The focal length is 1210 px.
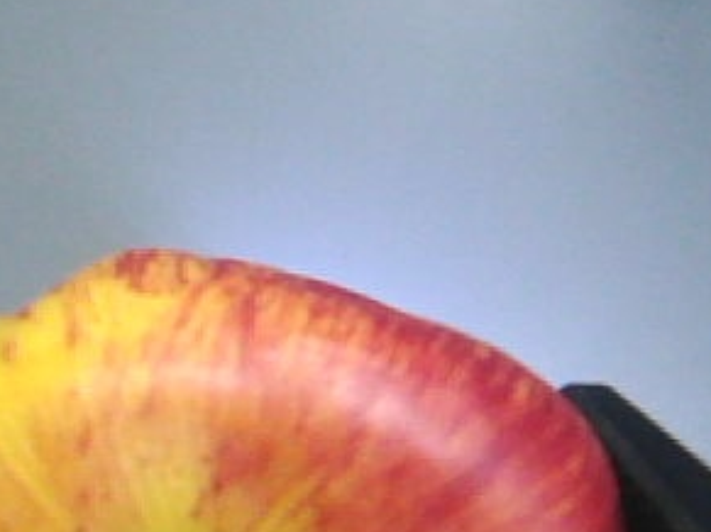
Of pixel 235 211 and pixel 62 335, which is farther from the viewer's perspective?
pixel 235 211

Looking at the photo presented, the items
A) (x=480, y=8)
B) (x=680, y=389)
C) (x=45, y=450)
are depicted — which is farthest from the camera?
(x=480, y=8)

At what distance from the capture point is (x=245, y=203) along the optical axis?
1.264 m

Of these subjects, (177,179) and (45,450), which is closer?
(45,450)

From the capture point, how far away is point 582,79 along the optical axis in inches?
50.94

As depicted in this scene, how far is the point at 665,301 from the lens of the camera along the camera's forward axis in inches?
47.89

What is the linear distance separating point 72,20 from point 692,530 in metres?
1.325

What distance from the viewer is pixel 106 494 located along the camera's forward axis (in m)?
0.090

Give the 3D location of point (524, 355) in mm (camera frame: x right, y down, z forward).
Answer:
(165, 86, 1212)

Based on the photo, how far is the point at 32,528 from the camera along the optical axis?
0.089 meters

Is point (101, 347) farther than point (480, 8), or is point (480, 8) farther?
point (480, 8)

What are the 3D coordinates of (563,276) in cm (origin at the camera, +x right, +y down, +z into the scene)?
(20.7, 1.0, 122.9)

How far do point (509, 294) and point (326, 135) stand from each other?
25.5cm

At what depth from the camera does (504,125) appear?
128.1cm

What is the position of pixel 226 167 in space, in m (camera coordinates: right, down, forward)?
(-0.137, -0.106, 1.279)

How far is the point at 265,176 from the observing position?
1274 mm

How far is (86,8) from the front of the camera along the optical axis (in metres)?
1.343

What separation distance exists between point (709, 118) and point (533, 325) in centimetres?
29.1

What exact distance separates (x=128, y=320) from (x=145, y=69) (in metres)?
1.261

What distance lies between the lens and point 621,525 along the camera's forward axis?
10.3 centimetres

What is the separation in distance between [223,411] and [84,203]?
3.986 feet

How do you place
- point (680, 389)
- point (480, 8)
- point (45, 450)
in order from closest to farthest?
point (45, 450) → point (680, 389) → point (480, 8)
